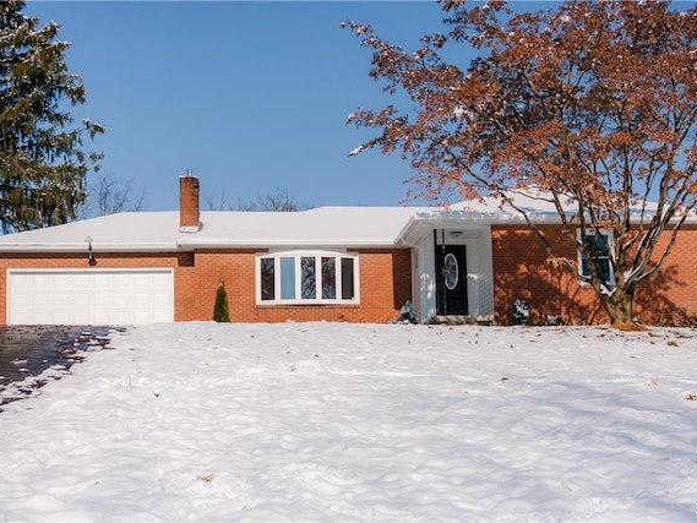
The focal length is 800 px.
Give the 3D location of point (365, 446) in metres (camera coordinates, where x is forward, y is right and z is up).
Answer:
(7.08, 0.15, -1.64)

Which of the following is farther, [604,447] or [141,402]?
[141,402]

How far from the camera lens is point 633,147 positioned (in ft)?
51.1

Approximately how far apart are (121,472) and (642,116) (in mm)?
12784

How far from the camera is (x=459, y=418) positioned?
312 inches

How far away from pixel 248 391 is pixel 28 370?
297 centimetres

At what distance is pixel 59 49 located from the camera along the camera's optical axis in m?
28.8

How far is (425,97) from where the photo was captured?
15921 millimetres

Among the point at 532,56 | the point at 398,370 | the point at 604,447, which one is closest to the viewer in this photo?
the point at 604,447

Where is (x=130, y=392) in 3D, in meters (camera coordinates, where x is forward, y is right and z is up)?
(8.87, -2.42, -1.45)

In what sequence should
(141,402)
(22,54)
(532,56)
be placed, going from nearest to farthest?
(141,402) < (532,56) < (22,54)

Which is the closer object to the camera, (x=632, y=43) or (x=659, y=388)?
(x=659, y=388)

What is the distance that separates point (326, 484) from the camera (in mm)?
6141

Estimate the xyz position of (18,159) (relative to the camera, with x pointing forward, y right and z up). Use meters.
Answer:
(28.49, -11.73, 3.62)

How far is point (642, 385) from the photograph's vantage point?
9622mm

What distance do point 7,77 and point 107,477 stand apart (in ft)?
86.6

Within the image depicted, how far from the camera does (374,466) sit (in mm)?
6558

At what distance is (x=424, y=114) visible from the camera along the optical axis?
15.7m

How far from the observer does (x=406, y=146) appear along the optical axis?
53.5 feet

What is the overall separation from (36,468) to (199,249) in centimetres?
1479

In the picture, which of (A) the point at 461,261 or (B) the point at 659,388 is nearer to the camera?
(B) the point at 659,388

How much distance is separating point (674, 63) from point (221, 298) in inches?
455

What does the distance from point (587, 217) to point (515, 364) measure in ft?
30.5
